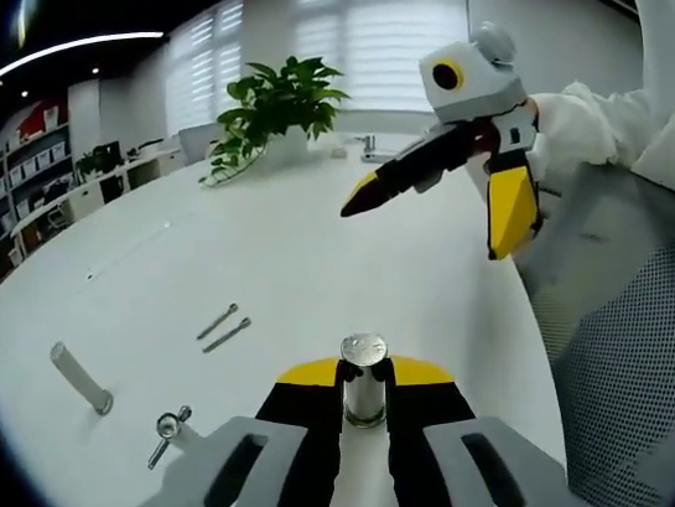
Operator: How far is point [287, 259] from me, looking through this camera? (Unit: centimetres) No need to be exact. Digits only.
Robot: 31
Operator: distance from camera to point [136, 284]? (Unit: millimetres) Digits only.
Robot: 269
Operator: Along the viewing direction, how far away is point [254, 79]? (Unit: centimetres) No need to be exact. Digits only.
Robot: 64
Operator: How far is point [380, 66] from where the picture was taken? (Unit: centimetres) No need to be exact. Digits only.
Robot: 187
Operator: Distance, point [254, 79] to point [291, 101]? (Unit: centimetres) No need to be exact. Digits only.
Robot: 15
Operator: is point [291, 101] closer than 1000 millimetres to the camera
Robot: yep
